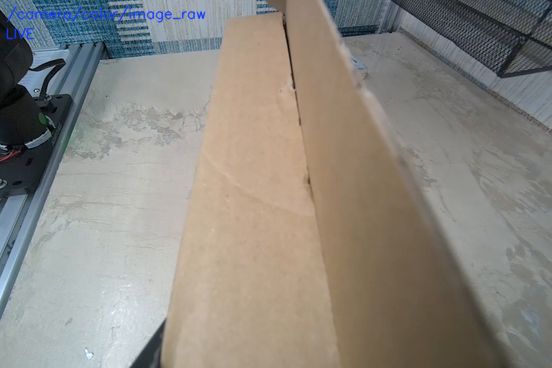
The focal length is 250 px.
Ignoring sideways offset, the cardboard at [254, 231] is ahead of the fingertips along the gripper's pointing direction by 0.3 inches.
